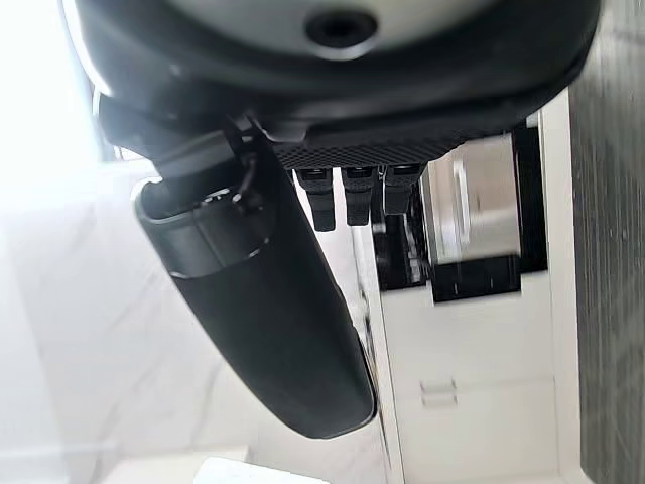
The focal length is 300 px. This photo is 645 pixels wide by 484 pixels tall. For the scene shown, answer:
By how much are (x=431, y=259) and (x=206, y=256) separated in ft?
2.676

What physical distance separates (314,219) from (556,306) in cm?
123.8

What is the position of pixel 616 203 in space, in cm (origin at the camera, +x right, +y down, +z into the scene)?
(85.8, -14.3, 88.7)

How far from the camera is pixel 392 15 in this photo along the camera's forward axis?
0.041m

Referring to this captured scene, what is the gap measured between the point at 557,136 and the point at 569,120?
6.4 cm

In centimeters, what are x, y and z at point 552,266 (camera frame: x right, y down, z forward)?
(79.9, 5.1, 106.1)

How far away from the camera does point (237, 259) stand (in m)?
0.061

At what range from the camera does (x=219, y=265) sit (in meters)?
0.062

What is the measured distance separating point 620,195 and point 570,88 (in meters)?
0.395

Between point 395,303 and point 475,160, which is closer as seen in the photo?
point 475,160

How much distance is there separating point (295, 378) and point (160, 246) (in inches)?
1.82

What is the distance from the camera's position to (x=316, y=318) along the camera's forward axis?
0.238ft

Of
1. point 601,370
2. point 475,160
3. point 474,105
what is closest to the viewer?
point 474,105

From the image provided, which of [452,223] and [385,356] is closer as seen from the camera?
[452,223]

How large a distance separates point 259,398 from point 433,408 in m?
1.261

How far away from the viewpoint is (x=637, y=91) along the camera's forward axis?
782 millimetres

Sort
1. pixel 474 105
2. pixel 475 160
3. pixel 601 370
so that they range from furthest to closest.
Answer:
pixel 601 370, pixel 475 160, pixel 474 105

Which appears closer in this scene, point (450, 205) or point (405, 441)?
point (450, 205)

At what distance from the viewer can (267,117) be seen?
0.175 feet

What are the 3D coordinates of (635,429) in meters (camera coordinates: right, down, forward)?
(0.935, 0.530, 0.889)

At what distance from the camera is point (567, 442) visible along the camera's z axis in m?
1.126

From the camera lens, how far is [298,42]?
4.4 cm

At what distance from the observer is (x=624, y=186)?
0.855 metres
